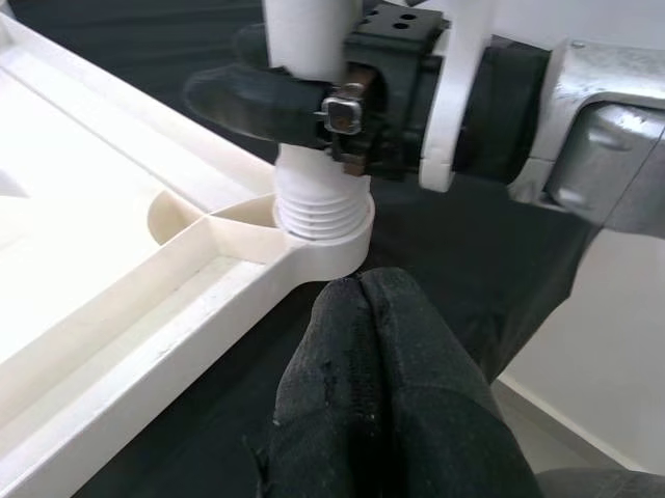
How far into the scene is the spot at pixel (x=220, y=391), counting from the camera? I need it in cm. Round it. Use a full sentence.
The spot at pixel (x=220, y=391) appears at a camera distance of 19 centimetres.
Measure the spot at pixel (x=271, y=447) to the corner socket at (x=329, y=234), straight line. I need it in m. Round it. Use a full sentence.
The Euclidean distance from the spot at pixel (x=271, y=447) to the corner socket at (x=329, y=234) measures 0.15 metres.
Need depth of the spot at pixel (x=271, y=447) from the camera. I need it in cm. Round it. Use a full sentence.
The camera is separated from the spot at pixel (x=271, y=447) by 7 centimetres.
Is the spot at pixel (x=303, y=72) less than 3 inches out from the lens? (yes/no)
No.
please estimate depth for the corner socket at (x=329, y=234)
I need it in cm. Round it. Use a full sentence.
The corner socket at (x=329, y=234) sits 21 centimetres from the camera.
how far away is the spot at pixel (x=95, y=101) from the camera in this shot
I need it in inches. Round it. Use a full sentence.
In this image, the depth of the spot at pixel (x=95, y=101) is roughly 12 inches.
